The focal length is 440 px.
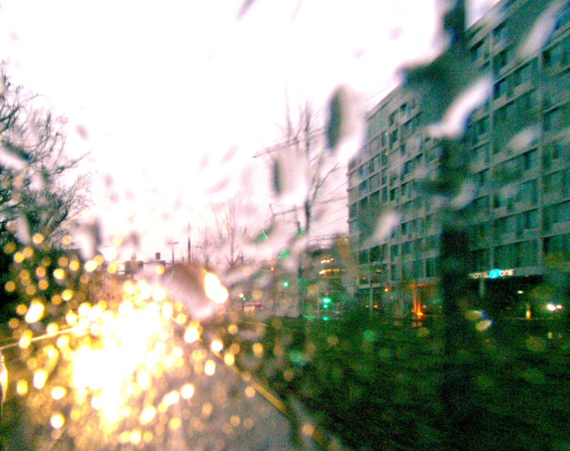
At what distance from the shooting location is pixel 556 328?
3709 cm

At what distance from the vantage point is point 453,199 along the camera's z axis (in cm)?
6149

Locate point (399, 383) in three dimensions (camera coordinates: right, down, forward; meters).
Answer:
(2.07, 3.02, 8.89)

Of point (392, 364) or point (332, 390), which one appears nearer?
point (332, 390)

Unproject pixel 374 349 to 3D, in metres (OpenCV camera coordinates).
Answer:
(2.65, 3.95, 14.83)

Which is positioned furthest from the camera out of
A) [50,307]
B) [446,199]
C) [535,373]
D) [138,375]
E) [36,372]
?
[446,199]

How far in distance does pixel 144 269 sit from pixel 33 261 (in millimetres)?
25980

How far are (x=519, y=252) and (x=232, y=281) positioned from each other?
40.1m

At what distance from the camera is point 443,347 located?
15946 millimetres

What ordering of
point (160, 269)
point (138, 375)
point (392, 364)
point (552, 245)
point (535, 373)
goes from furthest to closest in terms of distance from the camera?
point (160, 269) → point (552, 245) → point (392, 364) → point (535, 373) → point (138, 375)

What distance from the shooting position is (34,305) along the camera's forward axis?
980 inches

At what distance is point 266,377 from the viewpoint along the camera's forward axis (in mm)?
8948

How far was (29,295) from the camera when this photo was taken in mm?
26187

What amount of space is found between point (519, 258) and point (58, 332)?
45076mm

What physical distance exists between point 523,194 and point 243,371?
161 ft

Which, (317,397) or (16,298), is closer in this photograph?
(317,397)

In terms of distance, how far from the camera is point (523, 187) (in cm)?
5275

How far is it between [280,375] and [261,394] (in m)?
1.93

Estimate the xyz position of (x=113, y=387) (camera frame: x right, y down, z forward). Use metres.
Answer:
(-3.38, 3.20, 7.93)

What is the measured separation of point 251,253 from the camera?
19.6m

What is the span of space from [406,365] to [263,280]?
50.2 m

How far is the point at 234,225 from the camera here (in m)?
19.8

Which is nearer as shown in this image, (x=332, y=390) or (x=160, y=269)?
(x=332, y=390)
